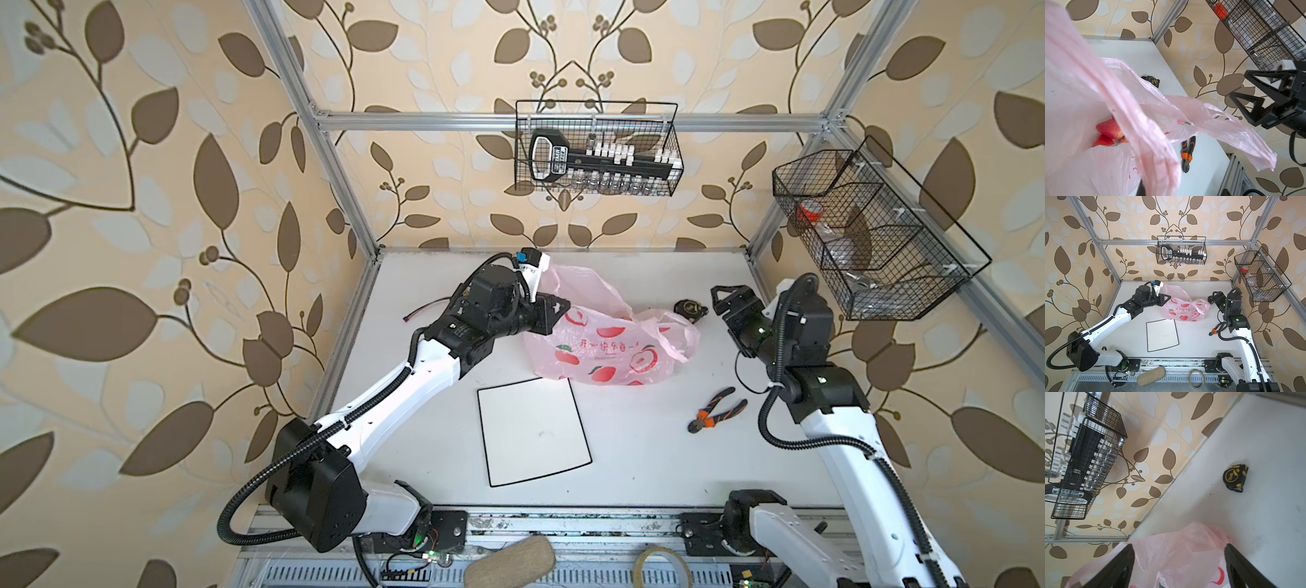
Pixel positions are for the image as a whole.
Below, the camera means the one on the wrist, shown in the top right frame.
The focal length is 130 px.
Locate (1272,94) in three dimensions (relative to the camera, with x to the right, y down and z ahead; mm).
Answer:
(166, -6, 266)

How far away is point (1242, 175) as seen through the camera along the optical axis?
2.280ft

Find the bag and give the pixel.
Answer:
(1045,63)

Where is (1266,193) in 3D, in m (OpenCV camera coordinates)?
(0.425, 0.426, 0.710)

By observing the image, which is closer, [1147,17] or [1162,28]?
[1147,17]

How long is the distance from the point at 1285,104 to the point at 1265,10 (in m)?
0.395

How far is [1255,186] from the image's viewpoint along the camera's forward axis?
2.385ft

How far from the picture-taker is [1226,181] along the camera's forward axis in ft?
1.940

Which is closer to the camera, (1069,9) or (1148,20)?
(1069,9)

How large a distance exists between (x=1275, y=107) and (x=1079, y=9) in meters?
0.577

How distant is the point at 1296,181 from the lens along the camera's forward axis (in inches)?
25.08

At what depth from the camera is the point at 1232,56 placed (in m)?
0.635

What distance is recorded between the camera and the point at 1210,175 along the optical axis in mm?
543

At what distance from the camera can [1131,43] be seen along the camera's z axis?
1.957 ft

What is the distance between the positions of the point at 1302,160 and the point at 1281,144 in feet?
0.251

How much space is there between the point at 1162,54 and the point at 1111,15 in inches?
14.71

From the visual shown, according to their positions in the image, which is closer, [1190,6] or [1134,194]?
[1134,194]

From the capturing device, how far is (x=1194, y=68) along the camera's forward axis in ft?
2.403
